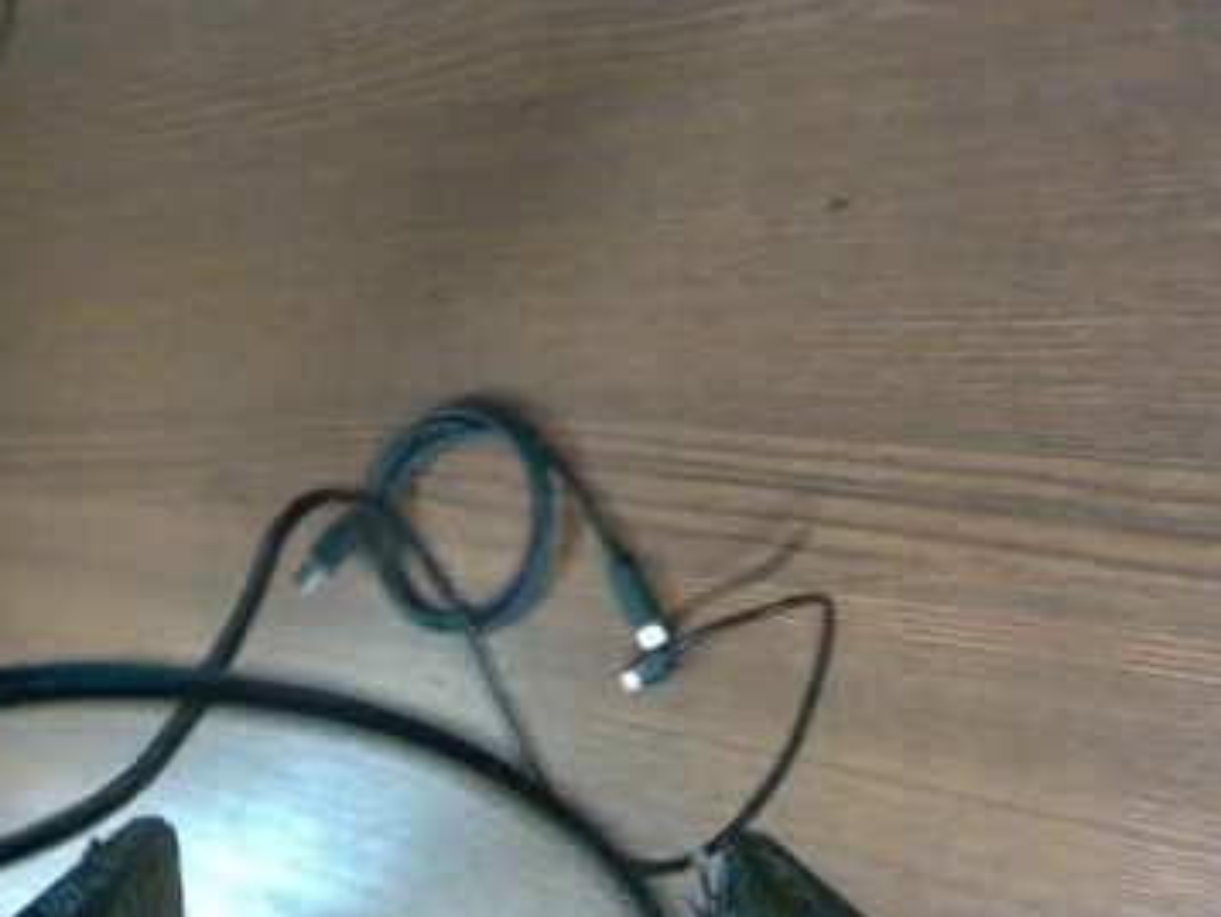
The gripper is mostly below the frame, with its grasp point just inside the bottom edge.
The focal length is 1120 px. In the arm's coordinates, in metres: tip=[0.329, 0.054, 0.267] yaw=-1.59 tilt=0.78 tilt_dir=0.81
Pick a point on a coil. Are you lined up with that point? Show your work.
Coil: pixel (473, 528)
Where the gripper would land, going straight down: (1030, 655)
Offset right in the picture: about -0.197 m
Offset up in the picture: about 0.038 m
Picture right, in the arm's axes = (cos(yaw), sin(yaw)) = (cos(-1.59), sin(-1.59)) = (-0.019, -1.000)
Picture up, in the arm's axes = (-sin(yaw), cos(yaw)) = (1.000, -0.019)
Move = offset right * picture right + offset up * picture up = -0.197 * (-0.019, -1.000) + 0.038 * (1.000, -0.019) = (0.042, 0.196) m
Target = tip + move = (0.329, 0.054) + (0.042, 0.196) = (0.371, 0.250) m
Distance to move = sqrt(0.042^2 + 0.196^2) = 0.200 m
Lined up (within 0.02 m)? 0.200 >= 0.02, so no
